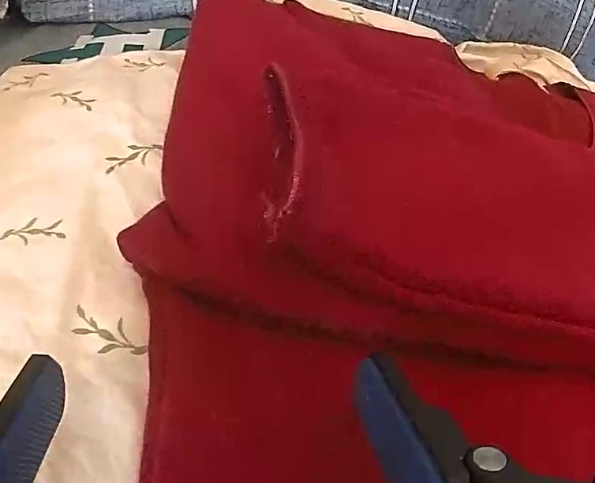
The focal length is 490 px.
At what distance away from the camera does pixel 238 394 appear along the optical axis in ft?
0.402

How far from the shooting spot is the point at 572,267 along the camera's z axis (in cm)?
15.3

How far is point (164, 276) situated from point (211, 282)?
1.5 centimetres

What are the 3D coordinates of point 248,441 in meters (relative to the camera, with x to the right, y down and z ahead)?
(-0.011, 0.051, 0.116)

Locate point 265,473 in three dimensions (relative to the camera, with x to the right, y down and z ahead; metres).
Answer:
(-0.006, 0.058, 0.112)

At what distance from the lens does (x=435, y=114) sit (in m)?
0.176

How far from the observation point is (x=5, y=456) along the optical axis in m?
0.071

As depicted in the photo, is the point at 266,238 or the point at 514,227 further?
the point at 514,227

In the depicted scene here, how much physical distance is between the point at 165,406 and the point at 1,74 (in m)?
0.219

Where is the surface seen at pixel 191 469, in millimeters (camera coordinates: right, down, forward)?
(-24, 56, 109)

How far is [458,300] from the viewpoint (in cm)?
13.2

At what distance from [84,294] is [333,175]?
8.3 centimetres

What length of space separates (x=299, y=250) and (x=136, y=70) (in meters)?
0.152

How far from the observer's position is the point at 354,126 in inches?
6.00

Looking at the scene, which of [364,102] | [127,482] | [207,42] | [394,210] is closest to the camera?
[127,482]

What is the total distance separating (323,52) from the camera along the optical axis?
197 mm

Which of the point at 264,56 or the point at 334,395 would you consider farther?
the point at 264,56

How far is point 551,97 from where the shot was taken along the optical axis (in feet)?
0.889

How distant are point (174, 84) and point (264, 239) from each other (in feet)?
0.390

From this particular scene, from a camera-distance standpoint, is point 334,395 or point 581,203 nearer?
point 334,395

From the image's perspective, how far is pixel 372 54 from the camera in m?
0.235

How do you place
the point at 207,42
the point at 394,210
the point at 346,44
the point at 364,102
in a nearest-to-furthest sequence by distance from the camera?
the point at 394,210
the point at 364,102
the point at 207,42
the point at 346,44

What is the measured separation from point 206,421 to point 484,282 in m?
0.087
